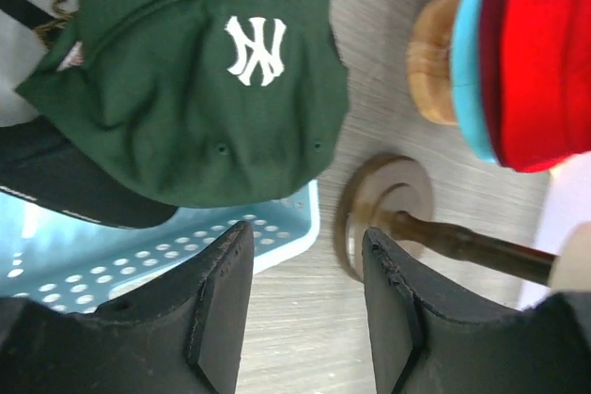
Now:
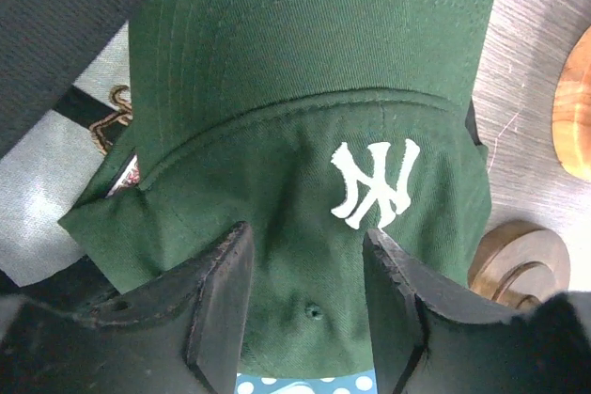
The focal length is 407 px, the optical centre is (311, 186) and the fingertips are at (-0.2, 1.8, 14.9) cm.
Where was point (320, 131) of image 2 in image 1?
[217, 7]
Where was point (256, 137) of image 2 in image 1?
[173, 13]
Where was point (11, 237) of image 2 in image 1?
out of view
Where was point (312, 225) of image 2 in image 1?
[216, 79]
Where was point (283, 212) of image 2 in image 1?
[194, 69]
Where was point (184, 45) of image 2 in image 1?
out of view
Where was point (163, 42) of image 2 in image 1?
out of view
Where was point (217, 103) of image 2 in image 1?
out of view
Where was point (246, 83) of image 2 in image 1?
out of view
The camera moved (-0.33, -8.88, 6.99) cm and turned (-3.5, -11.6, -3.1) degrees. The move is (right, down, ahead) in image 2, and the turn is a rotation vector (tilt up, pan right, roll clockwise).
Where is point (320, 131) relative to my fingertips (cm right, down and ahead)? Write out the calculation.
Match in image 1: (217, 7)
Lens distortion: small
Without the rotation = (217, 7) rotated by (3.5, 11.6, 3.1) degrees = (310, -22)
Disparity in y = -22 − 131 = -153 px
Pixels from centre = -22 − 186 = -208 px
Depth = (focal length × move down − pixels from centre × move ahead) ÷ disparity = (407 × (-8.88) − (-208) × 6.99) ÷ (-153) = (-3614.16 − (-1453.92)) ÷ (-153) = -2160.24 ÷ (-153) = 14.1 cm
Right of the camera = (x − centre x) × depth ÷ focal length = (320 − 311) × 14.1 ÷ 407 = 0.3 cm
Down from the camera = (y − centre y) × depth ÷ focal length = (131 − 186) × 14.1 ÷ 407 = -1.9 cm
Offset = (right, down, depth) − fingertips = (0.3, -1.9, 14.1) − (-0.2, 1.8, 14.9) = (0.5, -3.7, -0.8) cm
Between the fingers? no
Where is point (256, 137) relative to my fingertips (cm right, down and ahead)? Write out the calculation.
Match in image 1: (173, 13)
Lens distortion: small
Without the rotation = (173, 13) rotated by (3.5, 11.6, 3.1) degrees = (267, -14)
Disparity in y = -14 − 137 = -151 px
Pixels from centre = -14 − 186 = -200 px
Depth = (focal length × move down − pixels from centre × move ahead) ÷ disparity = (407 × (-8.88) − (-200) × 6.99) ÷ (-151) = (-3614.16 − (-1398)) ÷ (-151) = -2216.16 ÷ (-151) = 14.7 cm
Right of the camera = (x − centre x) × depth ÷ focal length = (256 − 311) × 14.7 ÷ 407 = -2.0 cm
Down from the camera = (y − centre y) × depth ÷ focal length = (137 − 186) × 14.7 ÷ 407 = -1.8 cm
Offset = (right, down, depth) − fingertips = (-2.0, -1.8, 14.7) − (-0.2, 1.8, 14.9) = (-1.8, -3.6, -0.2) cm
Between the fingers? no
